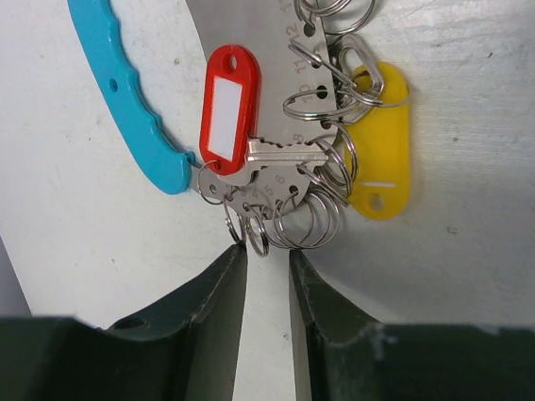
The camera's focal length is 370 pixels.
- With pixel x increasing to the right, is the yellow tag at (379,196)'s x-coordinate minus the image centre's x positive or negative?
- positive
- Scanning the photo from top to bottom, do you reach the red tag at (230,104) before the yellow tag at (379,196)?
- yes
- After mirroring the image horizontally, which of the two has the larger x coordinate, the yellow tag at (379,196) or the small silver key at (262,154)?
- the small silver key
